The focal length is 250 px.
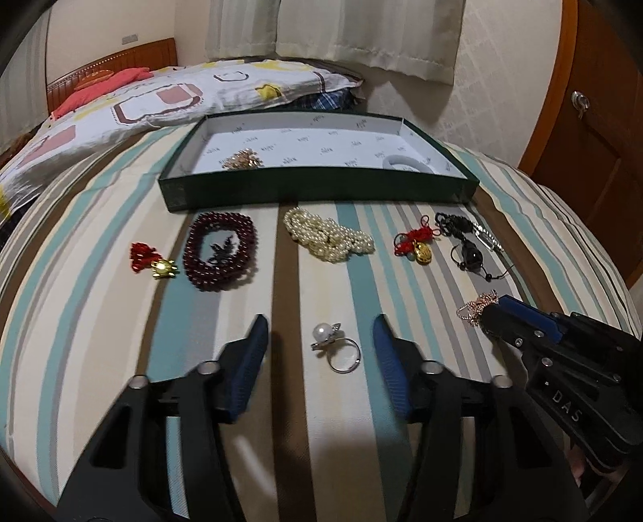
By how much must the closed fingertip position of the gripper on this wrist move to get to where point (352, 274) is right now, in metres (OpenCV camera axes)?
(0.021, -0.025, 0.036)

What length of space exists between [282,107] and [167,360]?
0.820 meters

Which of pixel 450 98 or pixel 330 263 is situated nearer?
pixel 330 263

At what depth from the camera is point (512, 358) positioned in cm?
12.7

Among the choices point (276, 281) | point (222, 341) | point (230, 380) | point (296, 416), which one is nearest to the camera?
point (230, 380)

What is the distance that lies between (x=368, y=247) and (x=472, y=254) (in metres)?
0.091

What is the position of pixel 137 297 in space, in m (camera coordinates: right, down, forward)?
(-0.124, 0.026, 0.131)

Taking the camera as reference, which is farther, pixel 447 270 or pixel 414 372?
pixel 447 270

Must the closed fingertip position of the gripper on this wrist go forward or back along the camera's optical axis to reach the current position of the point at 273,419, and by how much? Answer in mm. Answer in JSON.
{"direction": "back", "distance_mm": 31}

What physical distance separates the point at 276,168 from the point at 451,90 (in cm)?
87.3

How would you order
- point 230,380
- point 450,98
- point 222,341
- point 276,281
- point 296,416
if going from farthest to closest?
point 450,98
point 276,281
point 222,341
point 296,416
point 230,380

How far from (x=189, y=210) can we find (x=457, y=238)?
247mm

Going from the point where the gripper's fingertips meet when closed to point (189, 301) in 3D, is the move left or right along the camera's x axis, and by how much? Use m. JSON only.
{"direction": "left", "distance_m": 0.082}

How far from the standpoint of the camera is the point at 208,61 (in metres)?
1.220

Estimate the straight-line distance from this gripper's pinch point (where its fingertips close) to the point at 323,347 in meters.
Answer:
0.014

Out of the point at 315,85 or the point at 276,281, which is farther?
the point at 315,85

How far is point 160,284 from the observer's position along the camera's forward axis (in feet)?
0.463

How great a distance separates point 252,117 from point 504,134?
0.842m

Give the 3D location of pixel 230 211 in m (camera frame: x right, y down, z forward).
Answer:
(-0.077, -0.040, 0.197)

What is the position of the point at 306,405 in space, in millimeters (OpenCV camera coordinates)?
(-7, 72, 106)

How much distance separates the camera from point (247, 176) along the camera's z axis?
0.185 m

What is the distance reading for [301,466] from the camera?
0.084 metres

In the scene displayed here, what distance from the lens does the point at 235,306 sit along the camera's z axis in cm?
14.0

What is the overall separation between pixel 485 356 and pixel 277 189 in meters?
0.205

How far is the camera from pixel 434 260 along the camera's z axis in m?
0.185

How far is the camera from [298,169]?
7.45 inches

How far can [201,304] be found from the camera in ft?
0.449
